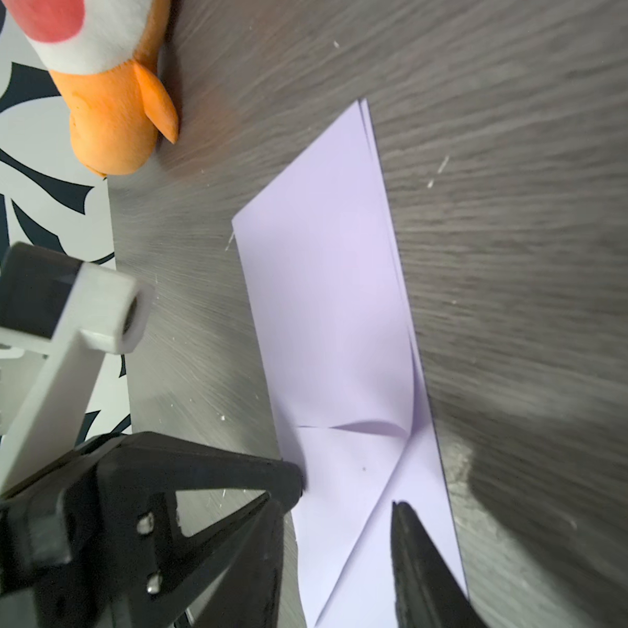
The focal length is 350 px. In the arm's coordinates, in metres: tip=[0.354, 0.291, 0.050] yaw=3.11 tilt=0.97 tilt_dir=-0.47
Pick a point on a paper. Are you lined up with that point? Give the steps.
Paper: at (312, 232)
Going straight down, the gripper lands at: (413, 476)
Offset right in the image ≈ -0.050 m
Offset up in the image ≈ 0.077 m
Image right, in the arm's axes = (cos(yaw), sin(yaw)) = (cos(3.11), sin(3.11)) = (-1.000, 0.032)
Image up, in the arm's axes = (-sin(yaw), cos(yaw)) = (-0.032, -1.000)
Move = offset right * image right + offset up * image up = -0.050 * (-1.000, 0.032) + 0.077 * (-0.032, -1.000) = (0.048, -0.079) m
New position = tip + move = (0.354, 0.291) + (0.048, -0.079) = (0.402, 0.212) m
Length of the move = sqrt(0.048^2 + (-0.079)^2) = 0.092 m
Lined up (within 0.02 m)? 0.092 >= 0.02, so no
